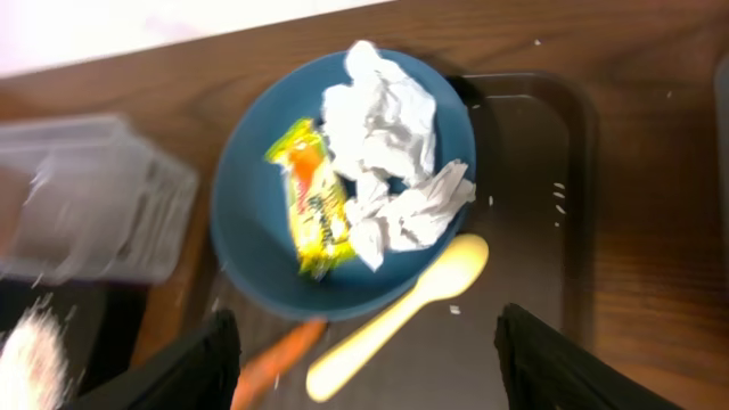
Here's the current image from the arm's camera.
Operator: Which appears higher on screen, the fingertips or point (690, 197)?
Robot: Point (690, 197).
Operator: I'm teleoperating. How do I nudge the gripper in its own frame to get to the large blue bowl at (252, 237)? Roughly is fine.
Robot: Left 3 in, down 3 in and forward 7 in.
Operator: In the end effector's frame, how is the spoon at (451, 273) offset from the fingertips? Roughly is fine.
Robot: Right 2 in, down 3 in and forward 5 in.
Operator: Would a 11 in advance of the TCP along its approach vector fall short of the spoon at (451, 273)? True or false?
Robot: False.
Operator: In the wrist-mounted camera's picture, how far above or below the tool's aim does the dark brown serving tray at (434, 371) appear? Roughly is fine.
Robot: Down 5 in.
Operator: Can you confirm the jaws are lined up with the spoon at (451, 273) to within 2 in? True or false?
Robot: False.
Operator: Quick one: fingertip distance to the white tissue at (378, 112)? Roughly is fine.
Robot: Approximately 7 in.
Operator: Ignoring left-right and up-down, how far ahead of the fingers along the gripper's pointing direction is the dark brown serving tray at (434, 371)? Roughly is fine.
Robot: Approximately 4 in.
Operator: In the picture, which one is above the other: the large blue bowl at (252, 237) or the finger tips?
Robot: The large blue bowl at (252, 237).
